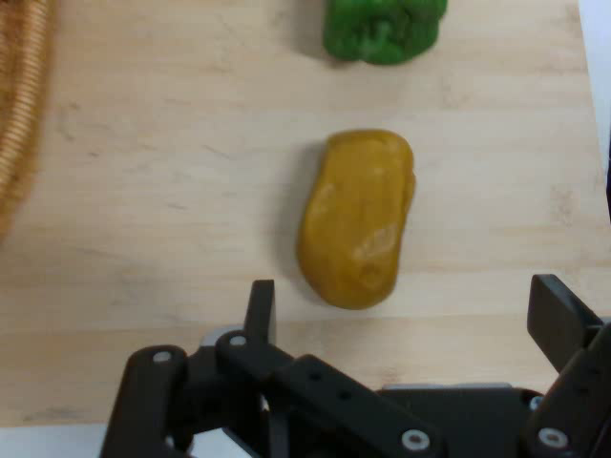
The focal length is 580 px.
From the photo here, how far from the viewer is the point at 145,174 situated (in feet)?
1.009

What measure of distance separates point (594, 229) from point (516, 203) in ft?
0.148

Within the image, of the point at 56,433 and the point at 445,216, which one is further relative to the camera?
the point at 445,216

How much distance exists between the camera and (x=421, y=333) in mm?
299

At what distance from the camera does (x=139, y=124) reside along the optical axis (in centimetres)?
31.5

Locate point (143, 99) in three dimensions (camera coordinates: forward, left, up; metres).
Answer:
(0.319, 0.089, 0.071)

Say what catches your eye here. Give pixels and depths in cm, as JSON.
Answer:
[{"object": "potato", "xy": [357, 218], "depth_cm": 28.1}]

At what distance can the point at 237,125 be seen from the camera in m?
0.320

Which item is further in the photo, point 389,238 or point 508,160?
point 508,160

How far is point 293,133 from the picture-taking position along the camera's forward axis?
322 mm

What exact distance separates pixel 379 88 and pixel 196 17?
11.4 cm

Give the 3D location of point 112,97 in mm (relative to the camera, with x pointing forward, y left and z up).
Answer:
(318, 106, 71)

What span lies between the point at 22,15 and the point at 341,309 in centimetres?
23.5

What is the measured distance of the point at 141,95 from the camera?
0.319 meters

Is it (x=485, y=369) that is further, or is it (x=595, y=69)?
(x=595, y=69)

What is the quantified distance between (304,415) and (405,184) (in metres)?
0.195

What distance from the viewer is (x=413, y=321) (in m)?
0.300

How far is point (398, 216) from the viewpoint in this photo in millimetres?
282
